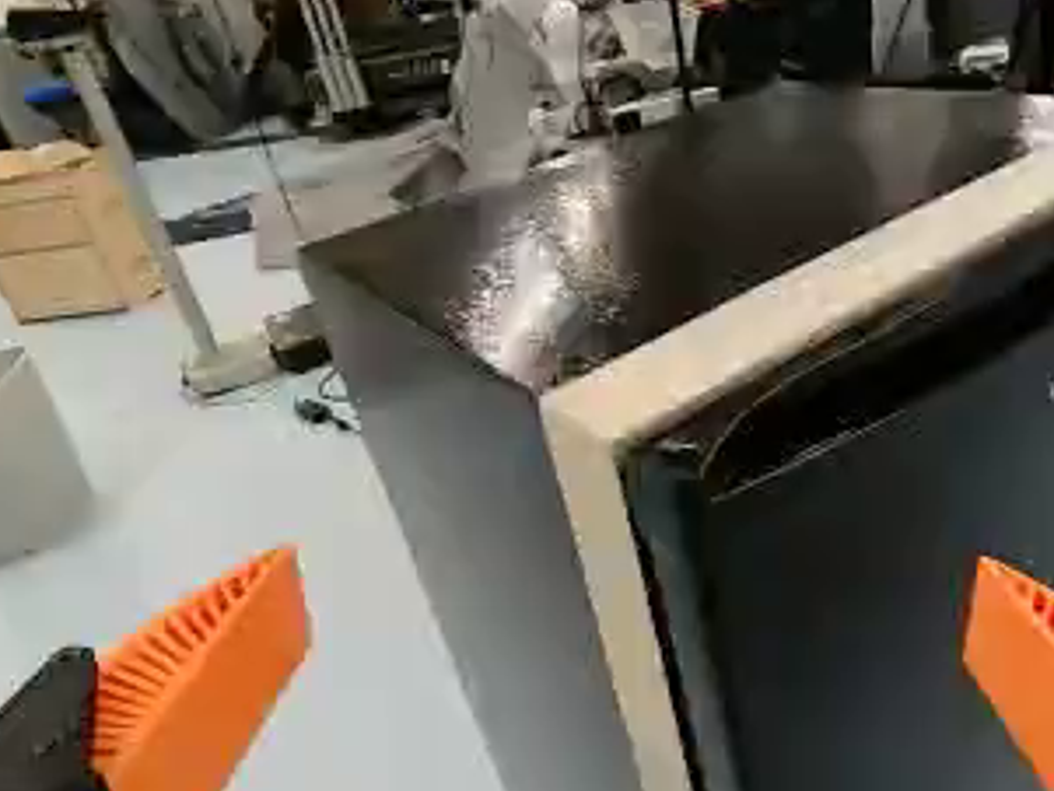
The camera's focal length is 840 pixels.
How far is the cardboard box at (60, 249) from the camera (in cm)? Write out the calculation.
Physical size: about 64.1 cm
Edge pixels: (11, 151), (93, 313)
Apparent size = sqrt((93 - 11)^2 + (313 - 151)^2) = 182 px
Depth = focal length * physical size / apparent size = 840 * 64.1 / 182 = 295.8 cm
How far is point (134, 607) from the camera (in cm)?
154.4
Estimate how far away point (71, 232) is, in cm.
294.6
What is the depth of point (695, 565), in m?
0.284
